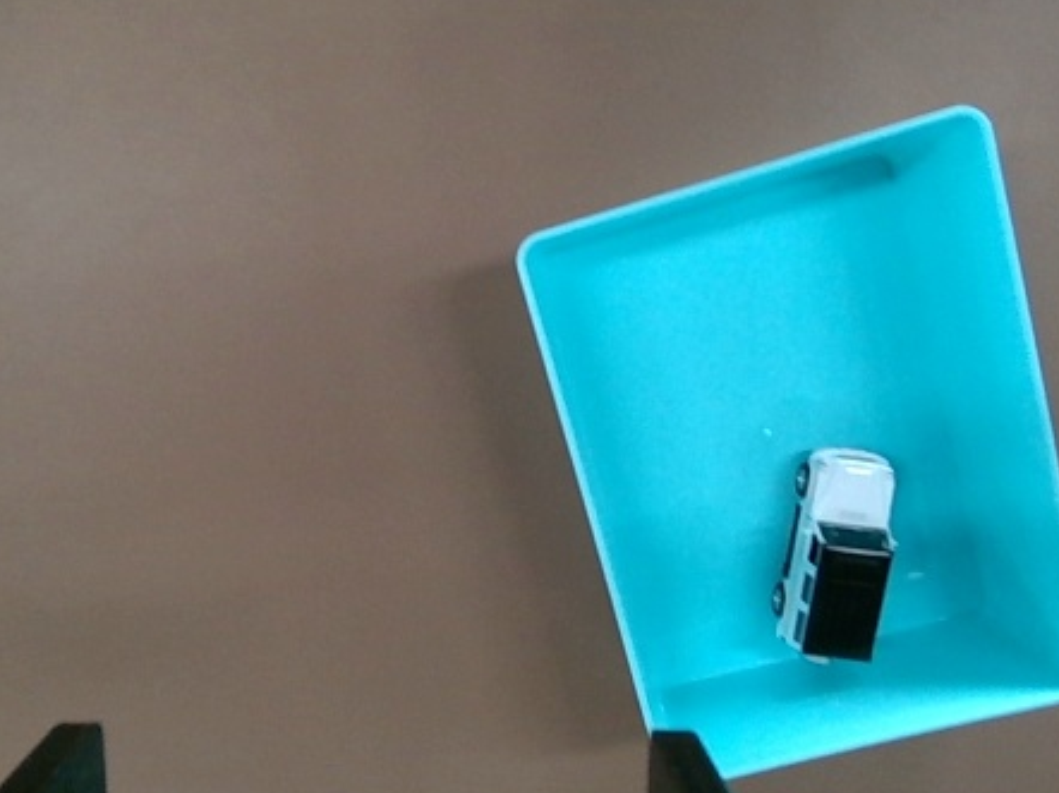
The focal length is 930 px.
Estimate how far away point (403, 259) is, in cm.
58.0
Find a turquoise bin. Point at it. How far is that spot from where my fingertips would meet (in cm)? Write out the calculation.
Where the fingertips would meet: pixel (385, 751), depth ~ 16.4 cm
Turquoise bin: pixel (763, 315), depth ~ 57.1 cm
Forward = object depth - fingertip depth = 57.1 - 16.4 = 40.7 cm
Right of the fingertips ~ 20.6 cm
Down from the fingertips ~ -12.0 cm
Distance = sqrt(forward**2 + right**2 + down**2) = sqrt(40.7**2 + 20.6**2 + (-12.0)**2) = 47.2 cm
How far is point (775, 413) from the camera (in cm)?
58.1
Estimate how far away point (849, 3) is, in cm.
53.7
